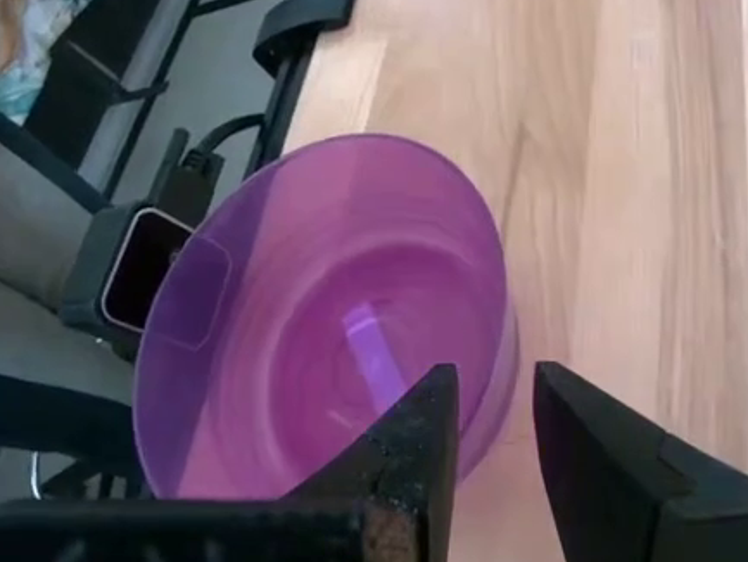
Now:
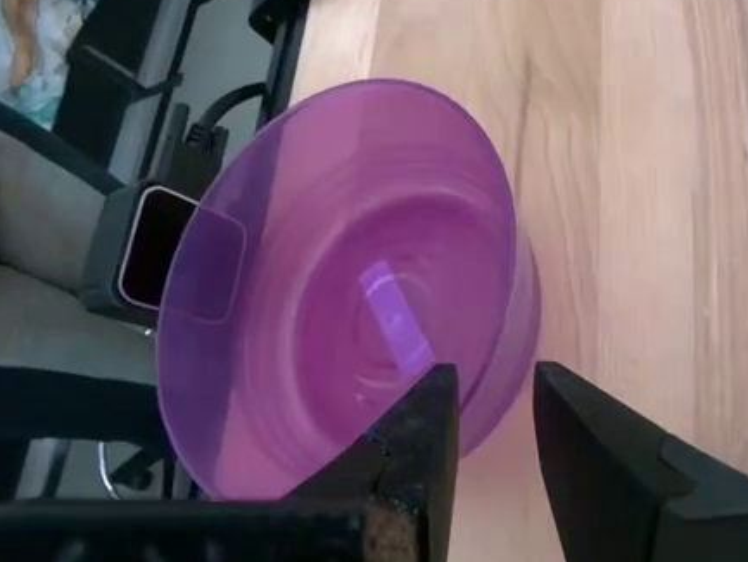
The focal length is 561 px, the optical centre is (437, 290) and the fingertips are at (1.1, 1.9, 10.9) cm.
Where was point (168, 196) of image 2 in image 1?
[160, 219]
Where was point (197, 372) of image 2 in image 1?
[171, 394]
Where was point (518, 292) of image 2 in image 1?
[506, 341]
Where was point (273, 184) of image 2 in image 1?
[263, 220]
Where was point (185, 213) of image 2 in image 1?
[175, 238]
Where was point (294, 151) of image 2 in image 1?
[287, 191]
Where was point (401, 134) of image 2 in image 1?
[397, 185]
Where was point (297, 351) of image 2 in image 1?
[274, 384]
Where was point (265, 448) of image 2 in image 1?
[230, 472]
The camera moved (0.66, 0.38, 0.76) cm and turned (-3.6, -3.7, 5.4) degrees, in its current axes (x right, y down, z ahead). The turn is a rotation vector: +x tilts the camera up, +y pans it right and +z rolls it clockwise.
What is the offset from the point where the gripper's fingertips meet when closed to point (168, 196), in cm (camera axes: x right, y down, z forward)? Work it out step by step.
Match in image 1: (160, 219)
Lens distortion: small
With the camera's turn undone = (160, 219) rotated by (3.6, 3.7, -5.4) degrees = (195, 210)
Shift in x = 195 - 168 = 27 px
Pixels from centre = 195 - 437 = -242 px
Depth = (focal length * move right - pixels from centre * move ahead) / shift = (561 * 0.66 - (-242) * 0.76) / 27 = (370.26 - (-183.92)) / 27 = 554.18 / 27 = 20.5 cm
Right of the camera = (x - centre x) * depth / focal length = (168 - 437) * 20.5 / 561 = -9.8 cm
Down from the camera = (y - centre y) * depth / focal length = (196 - 290) * 20.5 / 561 = -3.4 cm
From the fingertips = (right, down, depth) - fingertips = (-9.8, -3.4, 20.5) - (1.1, 1.9, 10.9) = (-10.9, -5.3, 9.6) cm
Would the fingertips close on that exact spot? no
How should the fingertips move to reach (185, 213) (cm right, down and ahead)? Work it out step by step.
Match in image 1: (175, 238)
Lens distortion: small
With the camera's turn undone = (175, 238) rotated by (3.6, 3.7, -5.4) degrees = (211, 227)
Shift in x = 211 - 185 = 26 px
Pixels from centre = 211 - 437 = -226 px
Depth = (focal length * move right - pixels from centre * move ahead) / shift = (561 * 0.66 - (-226) * 0.76) / 26 = (370.26 - (-171.76)) / 26 = 542.02 / 26 = 20.8 cm
Right of the camera = (x - centre x) * depth / focal length = (185 - 437) * 20.8 / 561 = -9.3 cm
Down from the camera = (y - centre y) * depth / focal length = (213 - 290) * 20.8 / 561 = -2.9 cm
From the fingertips = (right, down, depth) - fingertips = (-9.3, -2.9, 20.8) - (1.1, 1.9, 10.9) = (-10.4, -4.8, 9.9) cm
Would the fingertips close on that exact spot? no
